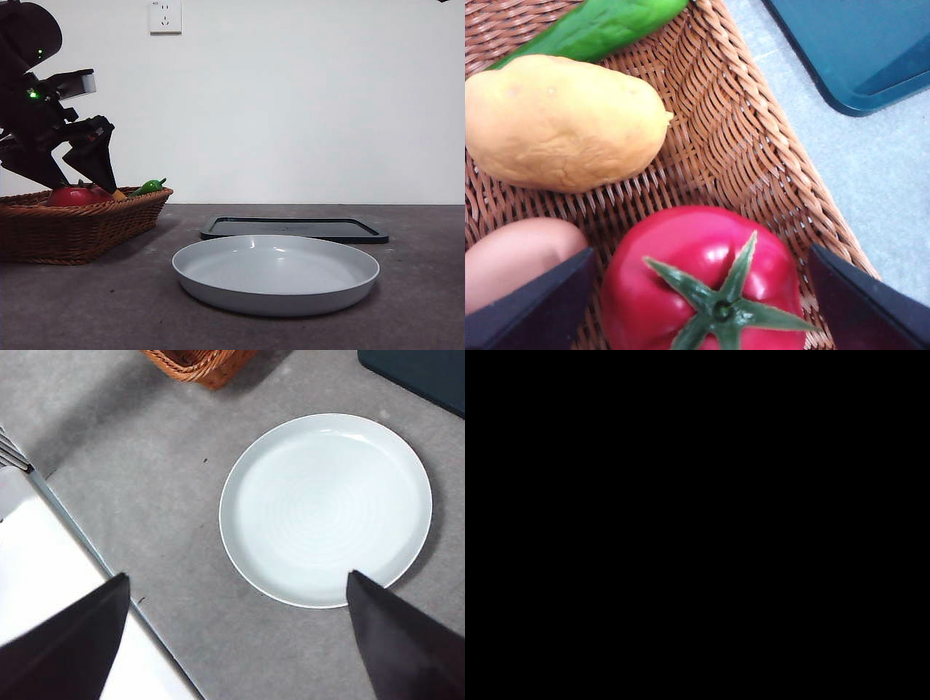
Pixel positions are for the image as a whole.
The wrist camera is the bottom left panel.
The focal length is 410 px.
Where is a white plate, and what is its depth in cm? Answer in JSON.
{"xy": [326, 507], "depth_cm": 37.7}
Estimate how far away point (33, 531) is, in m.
0.496
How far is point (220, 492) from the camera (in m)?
0.428
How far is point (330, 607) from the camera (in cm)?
32.7
